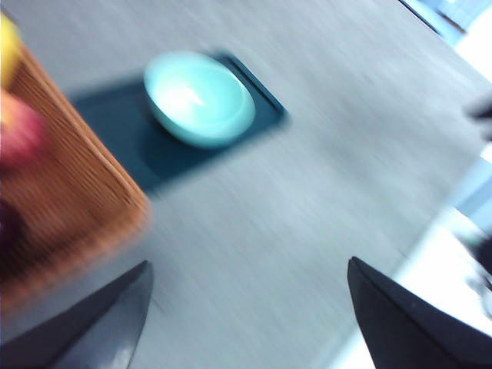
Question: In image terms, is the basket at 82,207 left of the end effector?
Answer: Yes.

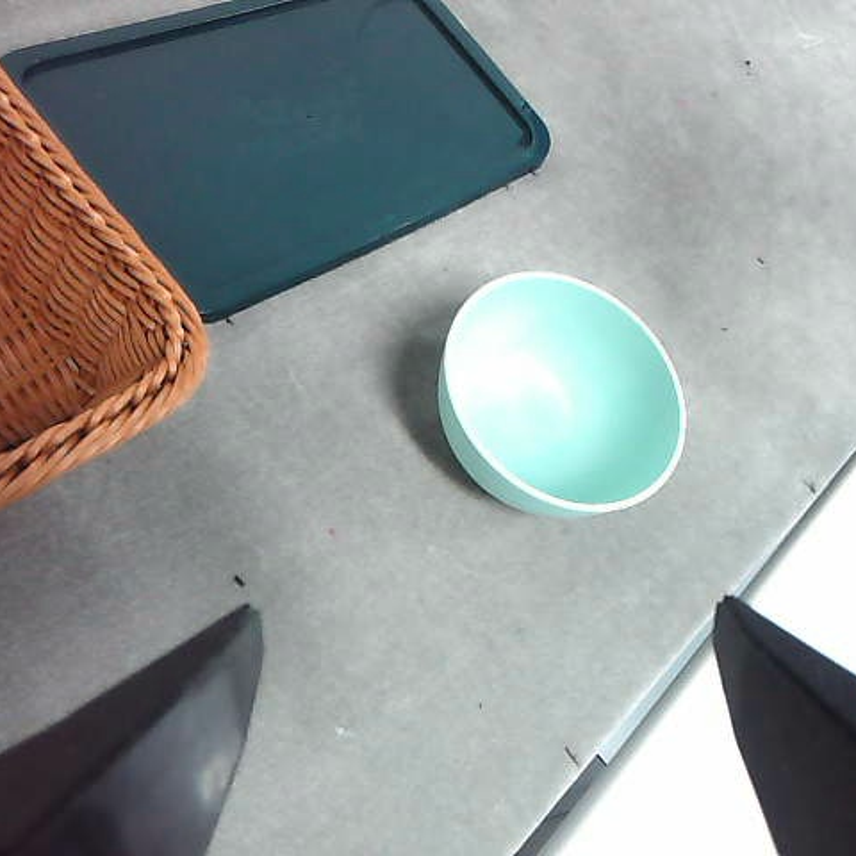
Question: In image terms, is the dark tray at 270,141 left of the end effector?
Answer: Yes.

